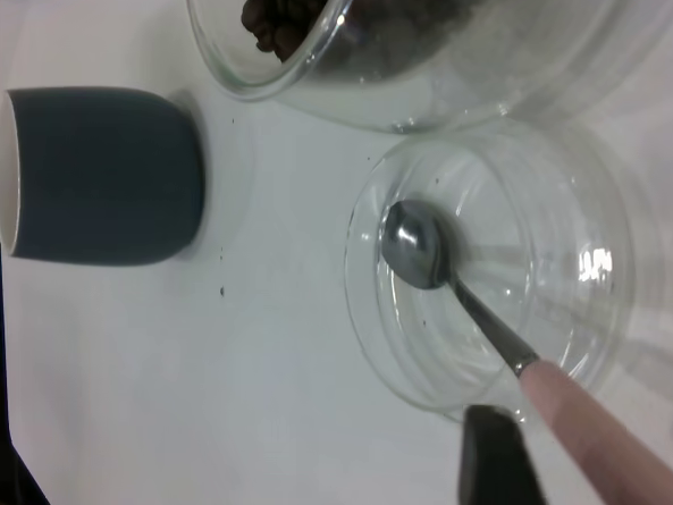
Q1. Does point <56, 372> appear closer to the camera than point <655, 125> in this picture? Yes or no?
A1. no

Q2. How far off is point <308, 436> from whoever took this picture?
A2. 291 millimeters

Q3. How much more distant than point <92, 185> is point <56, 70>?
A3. 297 millimeters

